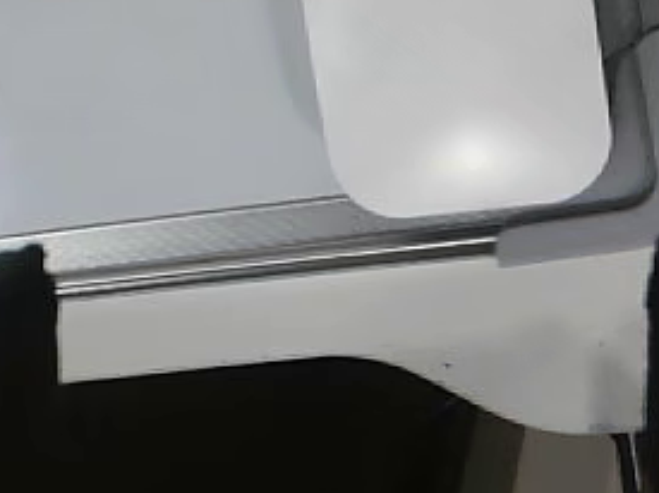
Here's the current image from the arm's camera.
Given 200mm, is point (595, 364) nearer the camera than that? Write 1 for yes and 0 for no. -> 0
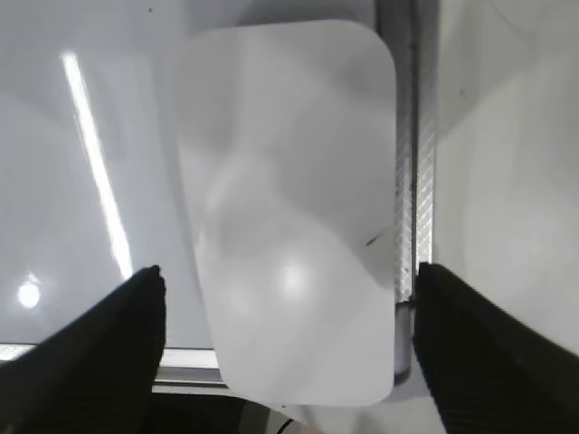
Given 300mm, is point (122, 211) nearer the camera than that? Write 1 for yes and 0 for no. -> 1
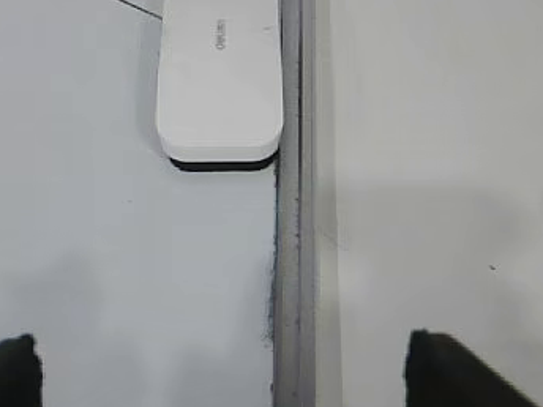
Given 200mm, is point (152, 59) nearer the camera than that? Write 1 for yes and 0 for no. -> 0
